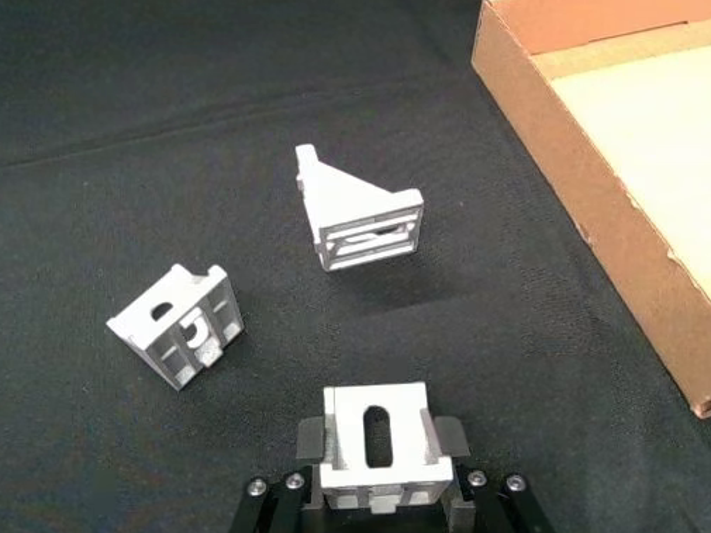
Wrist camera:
From where the picture was taken, the small silver metal angle iron at (376, 432) is about 0.181 meters away.
The image puts pixel (256, 429) at a depth of 0.195 meters.
A straight line from the small silver metal angle iron at (376, 432) to pixel (592, 433) would be 0.077 meters long.
